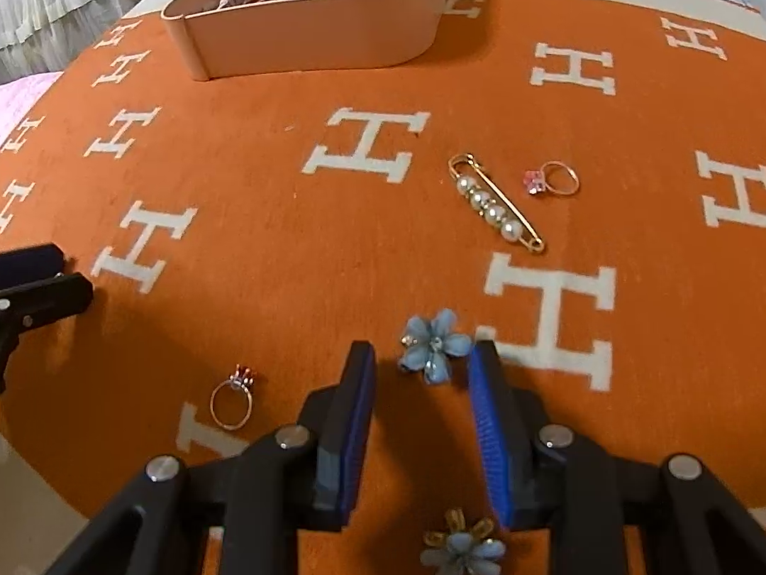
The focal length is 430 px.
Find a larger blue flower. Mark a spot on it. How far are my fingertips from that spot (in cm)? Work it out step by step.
Where the fingertips would meet: at (424, 360), depth ≈ 12.9 cm
Larger blue flower: at (428, 343), depth ≈ 12.8 cm
Ahead = object depth - fingertip depth = 12.8 - 12.9 = -0.1 cm
Right of the fingertips ≈ 0.1 cm
Down from the fingertips ≈ -0.6 cm
Straight-line distance = √(ahead² + right² + down²) = √((-0.1)² + 0.1² + (-0.6)²) = 0.6 cm
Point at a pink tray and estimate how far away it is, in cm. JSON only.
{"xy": [385, 25], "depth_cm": 20.4}
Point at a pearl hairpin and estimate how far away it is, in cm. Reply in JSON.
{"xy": [488, 202], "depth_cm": 15.8}
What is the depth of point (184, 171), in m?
0.193
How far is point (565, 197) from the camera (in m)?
0.164
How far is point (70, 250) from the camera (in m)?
0.172
